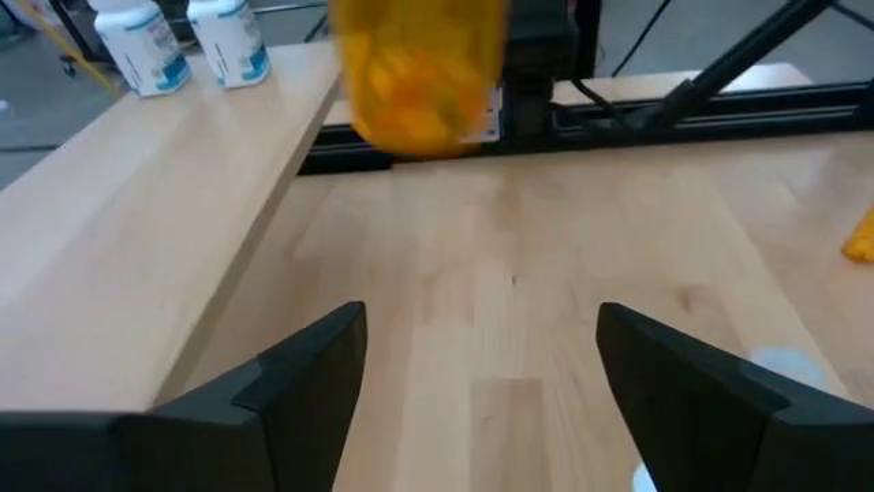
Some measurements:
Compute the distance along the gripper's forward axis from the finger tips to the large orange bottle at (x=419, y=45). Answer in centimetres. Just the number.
0.6
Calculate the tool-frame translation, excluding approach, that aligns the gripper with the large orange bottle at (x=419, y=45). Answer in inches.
0.6 to the left / 2.5 up
